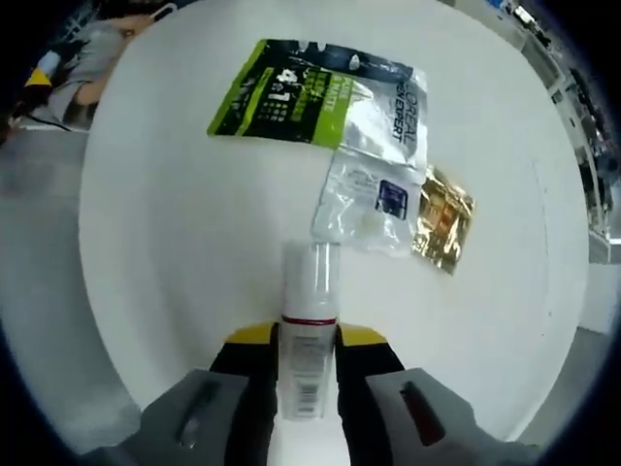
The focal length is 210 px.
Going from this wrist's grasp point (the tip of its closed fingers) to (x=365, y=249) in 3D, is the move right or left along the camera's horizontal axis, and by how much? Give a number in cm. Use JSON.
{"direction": "right", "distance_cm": 2.5}

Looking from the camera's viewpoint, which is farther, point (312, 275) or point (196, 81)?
point (196, 81)

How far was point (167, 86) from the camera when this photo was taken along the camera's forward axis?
0.425 ft

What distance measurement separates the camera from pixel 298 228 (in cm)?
12.6

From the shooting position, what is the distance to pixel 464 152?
0.128 meters

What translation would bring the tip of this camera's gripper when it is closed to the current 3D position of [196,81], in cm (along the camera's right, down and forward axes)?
(-11.3, -19.6, 0.2)

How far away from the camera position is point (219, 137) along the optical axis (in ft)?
0.418

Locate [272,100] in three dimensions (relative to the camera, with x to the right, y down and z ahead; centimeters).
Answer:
(-2.5, -9.8, 12.6)

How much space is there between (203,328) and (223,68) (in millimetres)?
218

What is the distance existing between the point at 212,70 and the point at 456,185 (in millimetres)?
234

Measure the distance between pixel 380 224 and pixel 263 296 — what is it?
8.7 centimetres

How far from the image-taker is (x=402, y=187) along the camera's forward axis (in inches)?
4.90

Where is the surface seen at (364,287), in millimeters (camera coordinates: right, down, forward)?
(37, 34, 125)

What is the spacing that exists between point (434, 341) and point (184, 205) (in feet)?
0.704

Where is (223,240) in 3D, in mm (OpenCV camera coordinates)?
(-54, 4, 126)

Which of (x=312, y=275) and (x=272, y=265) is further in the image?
(x=272, y=265)

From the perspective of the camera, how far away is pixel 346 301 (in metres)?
0.125

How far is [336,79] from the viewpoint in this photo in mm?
126

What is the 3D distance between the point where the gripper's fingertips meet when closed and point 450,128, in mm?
186

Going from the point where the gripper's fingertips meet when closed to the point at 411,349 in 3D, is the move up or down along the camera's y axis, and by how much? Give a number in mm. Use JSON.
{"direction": "down", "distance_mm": 32}

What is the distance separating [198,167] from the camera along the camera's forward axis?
0.417 feet

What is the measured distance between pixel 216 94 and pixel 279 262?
5.67 inches

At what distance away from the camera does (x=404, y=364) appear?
4.87 inches

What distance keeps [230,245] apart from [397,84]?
0.180 meters

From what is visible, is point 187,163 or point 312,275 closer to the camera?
point 312,275
